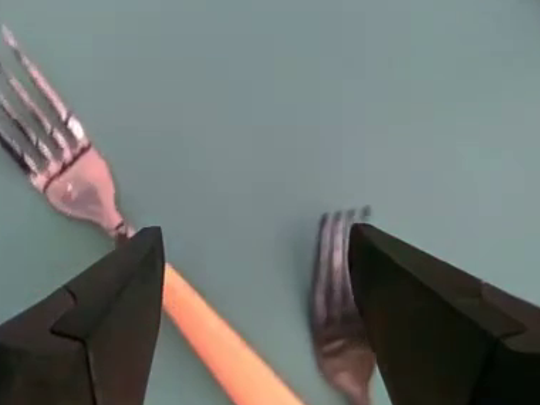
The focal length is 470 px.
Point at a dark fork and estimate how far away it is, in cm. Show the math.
Position in the image: (333, 293)
Opposite edges: (338, 210), (345, 395)
Size in the image = √((345 − 338)² + (395 − 210)²) = 185 px
Actual size ≈ 7.2 cm
Distance from the camera = focal length × actual size ÷ size in the image = 470 × 7.2 ÷ 185 = 18.3 cm
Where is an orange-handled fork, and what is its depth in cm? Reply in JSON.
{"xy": [58, 154], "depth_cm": 16.4}
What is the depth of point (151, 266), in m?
0.093
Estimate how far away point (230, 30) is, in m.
0.188
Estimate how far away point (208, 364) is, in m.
0.163
